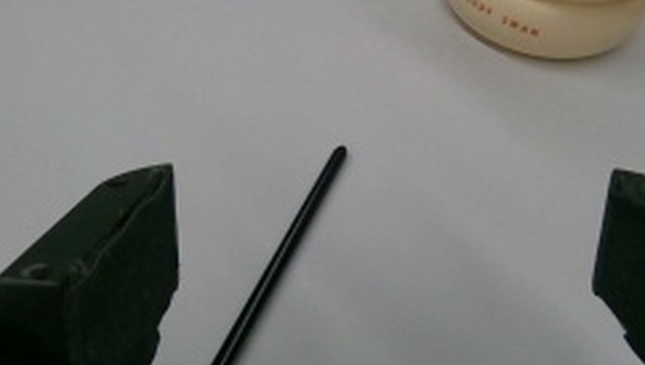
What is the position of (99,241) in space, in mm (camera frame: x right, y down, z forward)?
(-28, 7, 73)

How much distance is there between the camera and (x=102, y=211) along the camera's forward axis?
0.08m

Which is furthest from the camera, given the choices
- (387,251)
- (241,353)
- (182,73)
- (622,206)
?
(182,73)

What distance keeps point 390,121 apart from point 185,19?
4.63 inches

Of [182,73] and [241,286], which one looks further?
[182,73]

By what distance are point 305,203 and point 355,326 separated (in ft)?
0.16

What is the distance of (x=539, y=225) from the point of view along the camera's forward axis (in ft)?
0.70

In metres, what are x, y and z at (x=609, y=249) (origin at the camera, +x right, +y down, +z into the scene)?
(0.048, 0.011, 0.098)

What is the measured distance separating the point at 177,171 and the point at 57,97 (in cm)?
7.0

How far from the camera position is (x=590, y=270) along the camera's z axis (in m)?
0.20

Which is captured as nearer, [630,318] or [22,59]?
[630,318]

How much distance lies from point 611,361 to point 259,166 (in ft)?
0.45

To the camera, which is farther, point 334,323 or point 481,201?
point 481,201

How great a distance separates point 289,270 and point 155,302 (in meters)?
0.11

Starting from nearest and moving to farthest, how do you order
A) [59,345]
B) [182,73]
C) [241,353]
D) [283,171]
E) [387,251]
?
[59,345], [241,353], [387,251], [283,171], [182,73]

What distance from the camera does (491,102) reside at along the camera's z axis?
255mm

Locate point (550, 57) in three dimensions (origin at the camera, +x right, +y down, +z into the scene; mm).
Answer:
(106, -59, 266)

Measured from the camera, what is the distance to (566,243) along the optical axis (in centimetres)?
20.9

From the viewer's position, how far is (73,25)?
0.911 feet

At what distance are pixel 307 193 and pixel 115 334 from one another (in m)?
0.14

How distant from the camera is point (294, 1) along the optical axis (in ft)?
0.97

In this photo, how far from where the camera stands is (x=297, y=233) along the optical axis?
0.20 meters

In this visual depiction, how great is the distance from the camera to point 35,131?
23.5 cm
